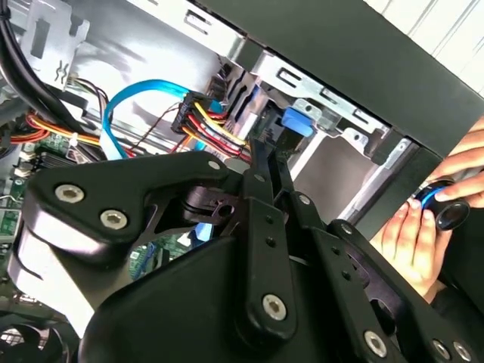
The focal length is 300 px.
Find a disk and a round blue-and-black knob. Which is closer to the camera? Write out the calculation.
Disk: pixel (296, 122), depth ~ 15.9 cm
Round blue-and-black knob: pixel (445, 211), depth ~ 36.8 cm
Comparison: 15.9 < 36.8
Answer: disk
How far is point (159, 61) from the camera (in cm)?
28.4
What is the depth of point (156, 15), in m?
0.121
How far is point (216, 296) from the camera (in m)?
0.068
